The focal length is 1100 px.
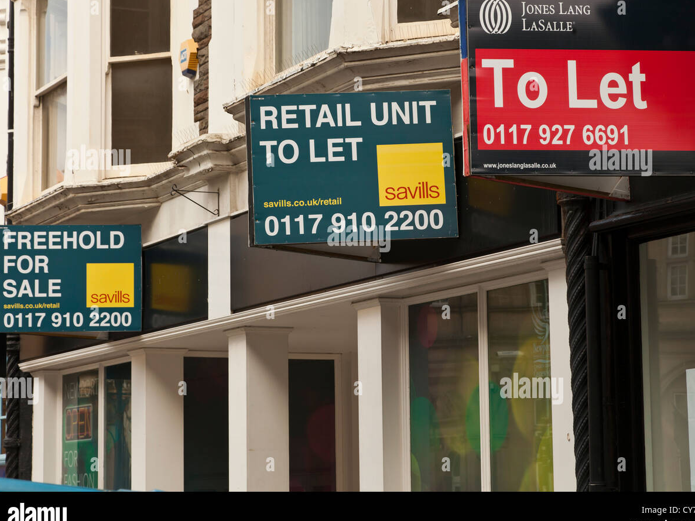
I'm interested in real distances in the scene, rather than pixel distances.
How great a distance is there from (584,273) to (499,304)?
152 centimetres

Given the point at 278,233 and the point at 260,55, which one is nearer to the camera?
the point at 278,233

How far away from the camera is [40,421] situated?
1660 cm

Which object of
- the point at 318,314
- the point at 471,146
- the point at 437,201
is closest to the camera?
the point at 471,146

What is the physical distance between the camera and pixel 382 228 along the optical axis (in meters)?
8.95

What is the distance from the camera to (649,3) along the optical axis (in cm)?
658

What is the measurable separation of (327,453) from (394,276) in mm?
6358

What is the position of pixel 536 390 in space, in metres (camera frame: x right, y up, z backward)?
(1.44, -0.99, -8.38)

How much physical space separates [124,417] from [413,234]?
278 inches

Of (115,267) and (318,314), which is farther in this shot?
(115,267)

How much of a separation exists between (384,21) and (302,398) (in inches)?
265

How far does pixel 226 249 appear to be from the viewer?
39.8 ft

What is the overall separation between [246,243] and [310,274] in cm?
123

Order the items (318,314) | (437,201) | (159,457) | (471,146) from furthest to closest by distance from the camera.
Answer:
(159,457)
(318,314)
(437,201)
(471,146)

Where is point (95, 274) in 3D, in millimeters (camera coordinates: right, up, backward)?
(-3111, -177, -13650)

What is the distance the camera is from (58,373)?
16.7 metres

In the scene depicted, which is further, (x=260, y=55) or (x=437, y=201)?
(x=260, y=55)

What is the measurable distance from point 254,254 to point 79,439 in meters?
5.72

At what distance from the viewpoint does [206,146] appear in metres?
12.1

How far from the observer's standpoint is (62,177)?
1511 cm

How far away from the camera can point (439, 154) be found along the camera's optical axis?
29.4 ft

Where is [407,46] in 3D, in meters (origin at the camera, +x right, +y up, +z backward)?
(0.50, 1.79, -9.20)

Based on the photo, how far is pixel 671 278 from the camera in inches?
282
